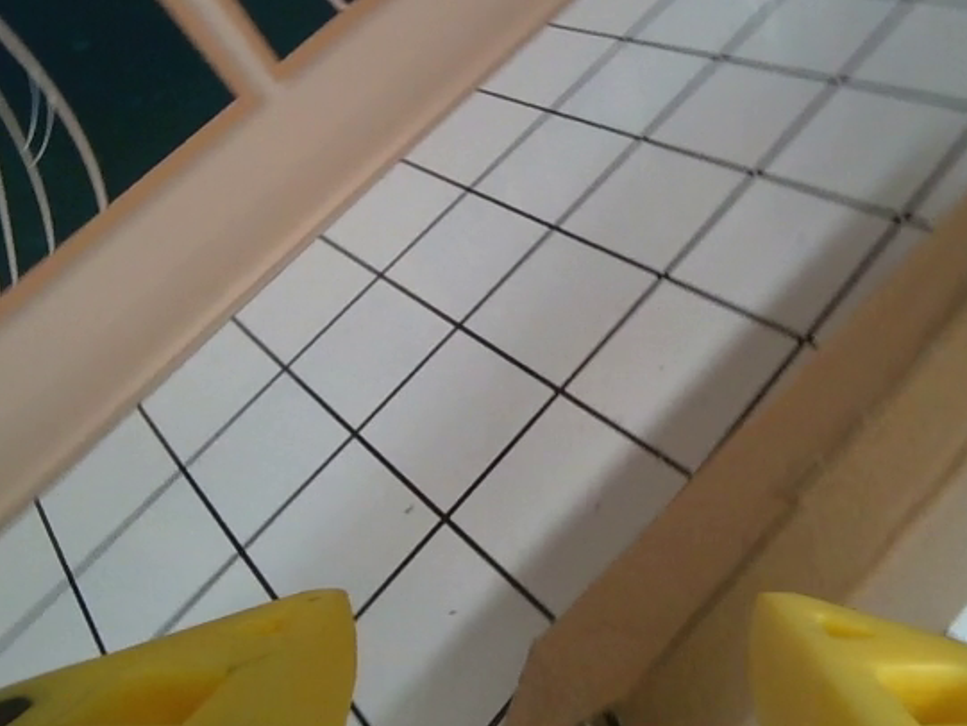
(1) Operator question: is the cardboard near (x=848, y=464) on the right of the gripper? Reply YES or NO.
Solution: YES
(2) With 4 centimeters more along my pointing direction, would I still be short of the cardboard near (x=848, y=464)? Reply YES or NO.
Solution: YES
